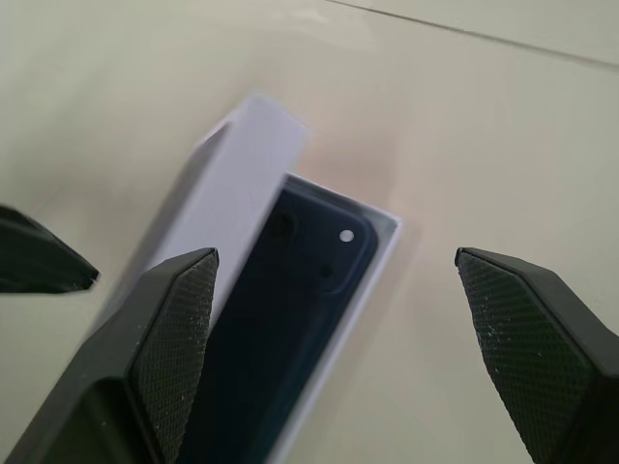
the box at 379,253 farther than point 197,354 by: 3.5 inches
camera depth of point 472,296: 3.7 inches
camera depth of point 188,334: 3.1 inches
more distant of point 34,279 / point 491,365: point 34,279
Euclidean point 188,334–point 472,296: 2.7 inches
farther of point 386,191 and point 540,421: point 386,191
